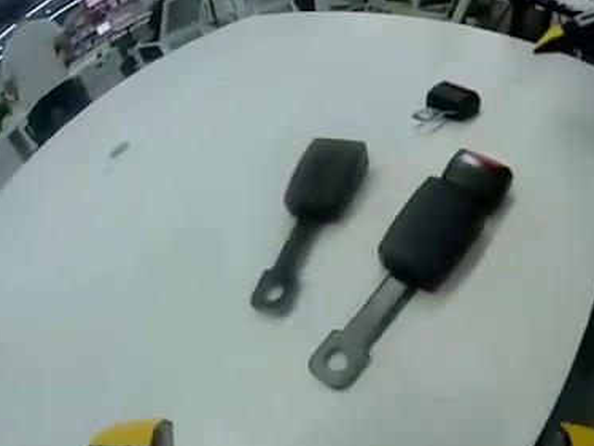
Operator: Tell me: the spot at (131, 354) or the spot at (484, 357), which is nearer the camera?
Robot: the spot at (484, 357)
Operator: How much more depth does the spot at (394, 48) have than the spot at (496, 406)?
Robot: 360 millimeters
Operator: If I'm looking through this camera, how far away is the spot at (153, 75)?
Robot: 719 millimeters
